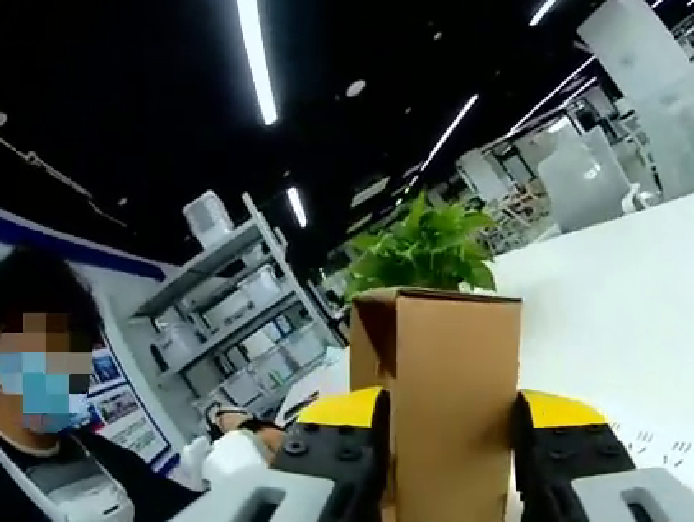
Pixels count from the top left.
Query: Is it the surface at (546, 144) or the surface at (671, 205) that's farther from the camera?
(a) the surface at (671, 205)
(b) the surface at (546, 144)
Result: (b) the surface at (546, 144)
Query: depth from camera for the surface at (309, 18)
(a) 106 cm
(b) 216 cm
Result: (b) 216 cm
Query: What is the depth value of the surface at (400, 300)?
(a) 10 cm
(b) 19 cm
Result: (a) 10 cm
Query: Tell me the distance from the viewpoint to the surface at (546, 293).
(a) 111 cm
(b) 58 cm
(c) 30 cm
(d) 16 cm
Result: (b) 58 cm
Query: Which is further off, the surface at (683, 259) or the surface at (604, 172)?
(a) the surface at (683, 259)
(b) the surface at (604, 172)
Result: (b) the surface at (604, 172)
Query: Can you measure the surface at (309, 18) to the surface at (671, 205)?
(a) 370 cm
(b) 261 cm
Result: (b) 261 cm
